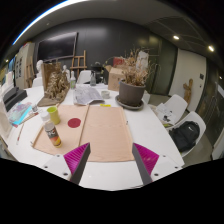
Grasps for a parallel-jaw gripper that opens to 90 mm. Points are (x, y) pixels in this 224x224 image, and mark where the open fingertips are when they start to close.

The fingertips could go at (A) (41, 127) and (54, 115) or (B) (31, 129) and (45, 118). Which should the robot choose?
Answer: A

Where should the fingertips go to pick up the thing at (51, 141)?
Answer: [[40, 123], [52, 117]]

